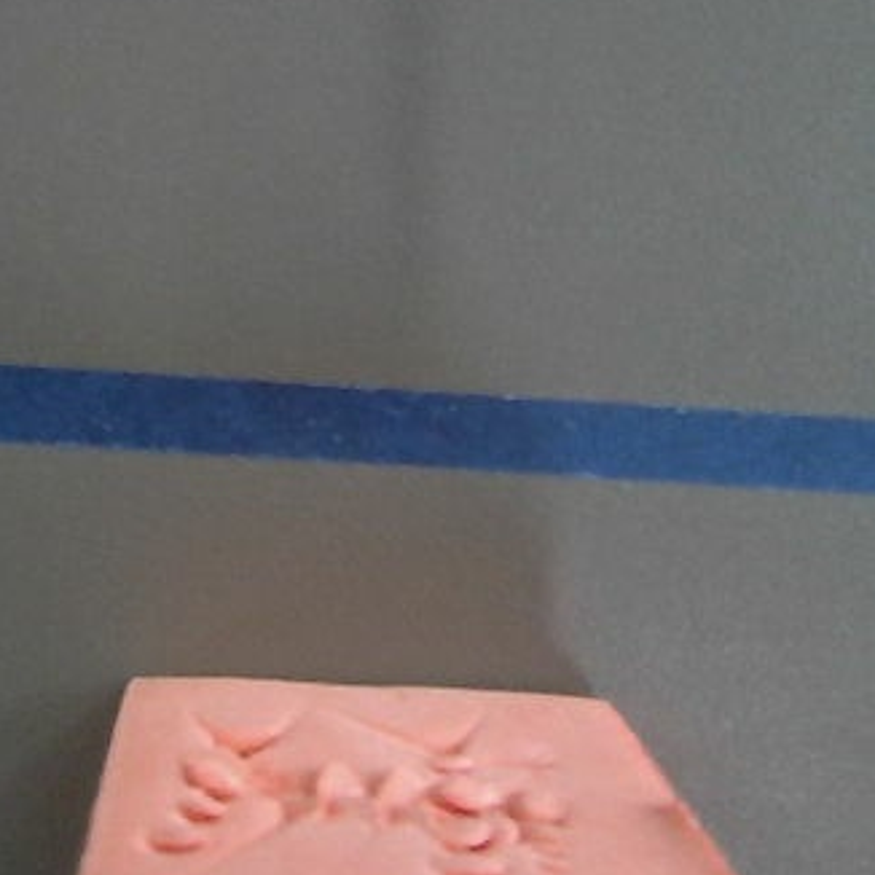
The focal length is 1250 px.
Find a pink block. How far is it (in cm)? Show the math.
Pixel: (283, 822)
Edge pixels: (92, 824), (699, 824)
Apparent span = 699 - 92 = 607 px
Real span: about 6.0 cm
Distance from the camera = focal length * real span / apparent span = 1250 * 6.0 / 607 = 12.4 cm
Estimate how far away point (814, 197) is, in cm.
15.6
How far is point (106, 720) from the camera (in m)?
0.16
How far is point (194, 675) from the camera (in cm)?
15.8
